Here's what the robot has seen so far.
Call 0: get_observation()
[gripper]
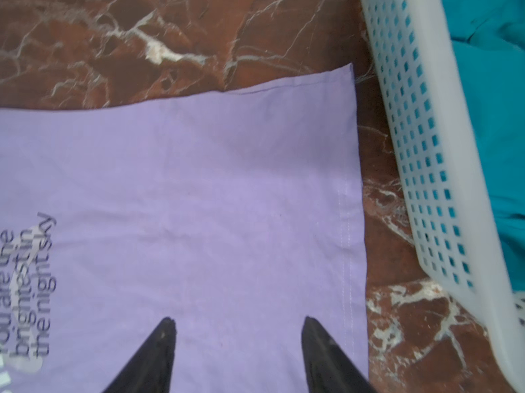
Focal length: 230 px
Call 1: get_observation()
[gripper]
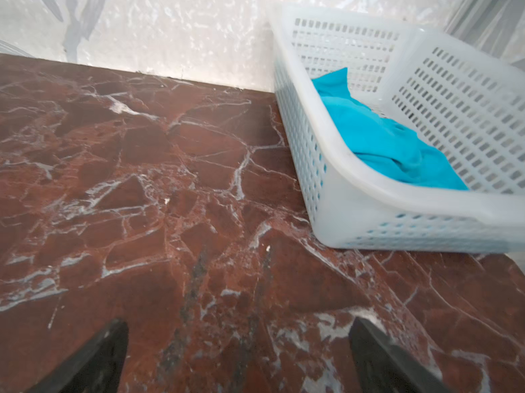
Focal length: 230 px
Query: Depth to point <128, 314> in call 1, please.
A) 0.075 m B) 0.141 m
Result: B
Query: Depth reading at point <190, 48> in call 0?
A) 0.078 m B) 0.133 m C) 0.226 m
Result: C
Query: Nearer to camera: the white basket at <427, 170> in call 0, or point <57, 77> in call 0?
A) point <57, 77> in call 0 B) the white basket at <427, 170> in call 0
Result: B
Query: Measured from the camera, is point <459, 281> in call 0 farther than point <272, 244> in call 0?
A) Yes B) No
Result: B
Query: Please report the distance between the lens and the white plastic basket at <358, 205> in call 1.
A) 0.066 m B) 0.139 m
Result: B
